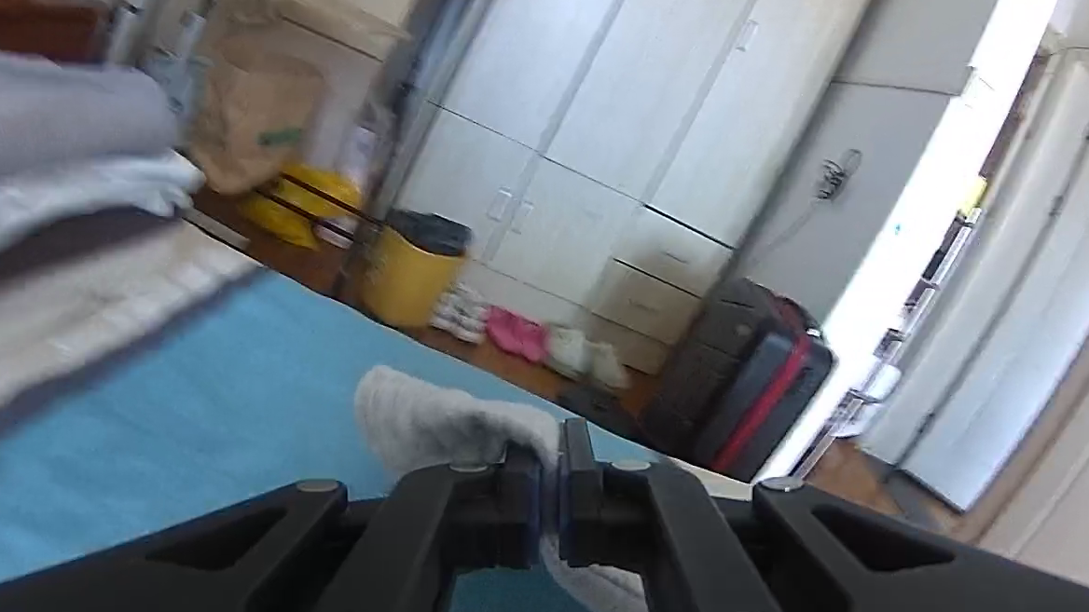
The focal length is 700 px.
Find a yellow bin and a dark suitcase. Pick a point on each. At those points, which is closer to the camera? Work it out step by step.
Yellow bin: at (417, 268), depth ≈ 168.7 cm
Dark suitcase: at (748, 399), depth ≈ 138.4 cm
Depths: 138.4 < 168.7
Closer to the camera: dark suitcase
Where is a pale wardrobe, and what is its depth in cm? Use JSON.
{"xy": [654, 68], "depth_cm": 192.9}
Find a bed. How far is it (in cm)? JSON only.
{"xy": [179, 403], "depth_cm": 49.6}
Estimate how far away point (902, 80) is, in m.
1.638
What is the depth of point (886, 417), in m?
2.683
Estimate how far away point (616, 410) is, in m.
1.901
